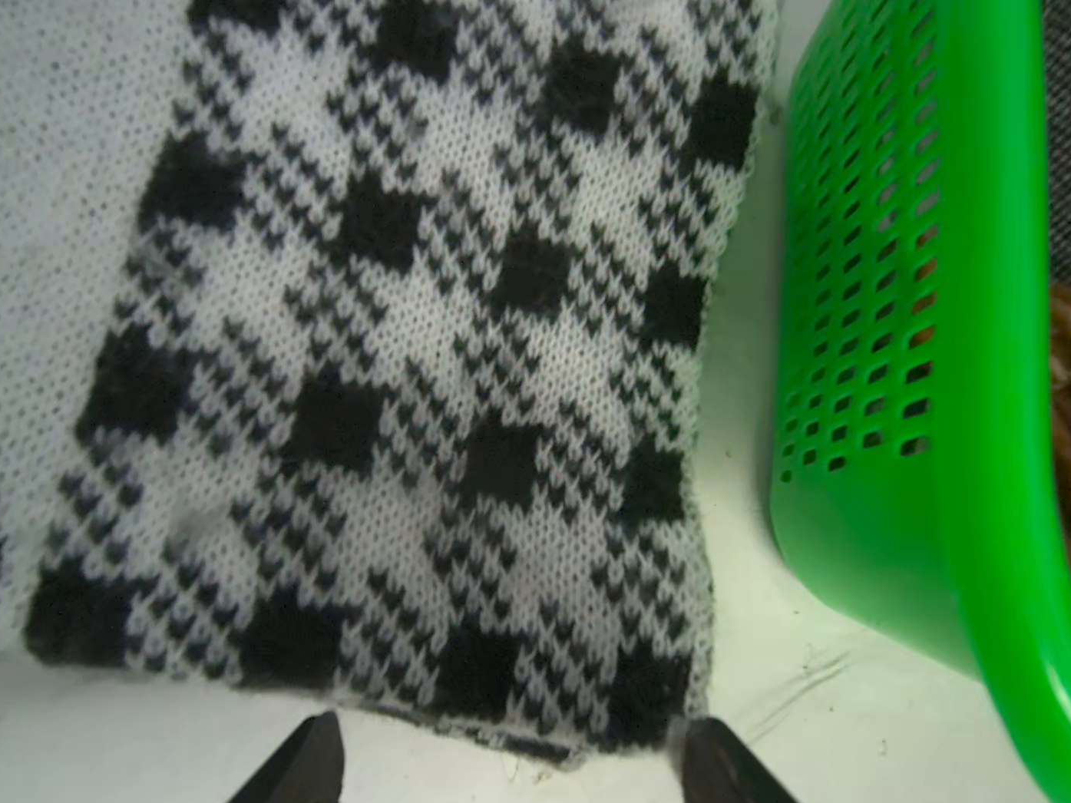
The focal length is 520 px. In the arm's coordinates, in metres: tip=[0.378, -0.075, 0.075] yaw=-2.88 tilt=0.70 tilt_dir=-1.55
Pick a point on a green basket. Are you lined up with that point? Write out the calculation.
Green basket: pixel (913, 468)
Where the gripper would land if it went straight down: (514, 728)
Gap right in the image ≈ 0.076 m
Gap up in the image ≈ 0.048 m
Image right, in the arm's axes = (cos(yaw), sin(yaw)) = (cos(-2.88), sin(-2.88)) = (-0.966, -0.259)
Image up, in the arm's axes = (-sin(yaw), cos(yaw)) = (0.259, -0.966)
Move = gap right × image right + gap up × image up = 0.076 × (-0.966, -0.259) + 0.048 × (0.259, -0.966) = (-0.061, -0.066) m
Goal = tip + move = (0.378, -0.075) + (-0.061, -0.066) = (0.317, -0.141) m
Distance to move = √((-0.061)² + (-0.066)²) = 0.090 m
Lined up (within 0.02 m)? 0.090 ≥ 0.02, so no
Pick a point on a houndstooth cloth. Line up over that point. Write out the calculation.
Houndstooth cloth: pixel (252, 282)
Where the gripper would land if it went straight down: (514, 728)
Gap right in the image ≈ -0.057 m
Gap up in the image ≈ 0.086 m
Image right, in the arm's axes = (cos(yaw), sin(yaw)) = (cos(-2.88), sin(-2.88)) = (-0.966, -0.259)
Image up, in the arm's axes = (-sin(yaw), cos(yaw)) = (0.259, -0.966)
Move = gap right × image right + gap up × image up = -0.057 × (-0.966, -0.259) + 0.086 × (0.259, -0.966) = (0.077, -0.068) m
Goal = tip + move = (0.378, -0.075) + (0.077, -0.068) = (0.455, -0.143) m
Distance to move = √(0.077² + (-0.068)²) = 0.103 m
Lined up before moving (within 0.02 m)? 0.103 ≥ 0.02, so no
